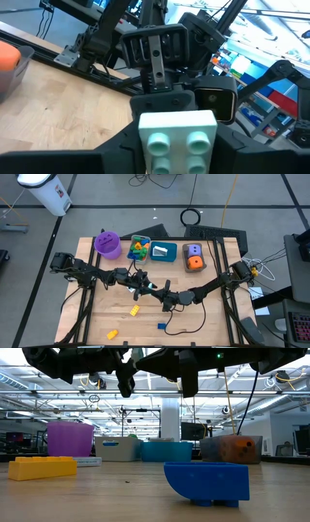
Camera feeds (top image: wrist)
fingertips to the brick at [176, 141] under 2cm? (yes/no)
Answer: no
